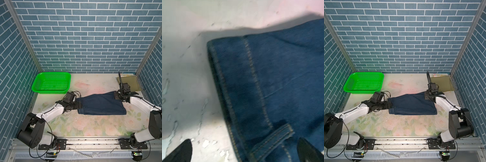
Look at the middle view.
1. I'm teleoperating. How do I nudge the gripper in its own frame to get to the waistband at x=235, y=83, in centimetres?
0.9cm to the left, 2.5cm up, 5.0cm forward.
